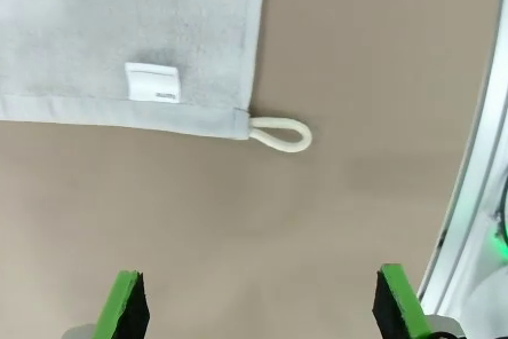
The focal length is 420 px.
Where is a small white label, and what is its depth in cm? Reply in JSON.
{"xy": [153, 81], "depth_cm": 23.5}
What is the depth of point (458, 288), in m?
0.45
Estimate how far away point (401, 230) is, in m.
0.27
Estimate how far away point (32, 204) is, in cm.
26.7
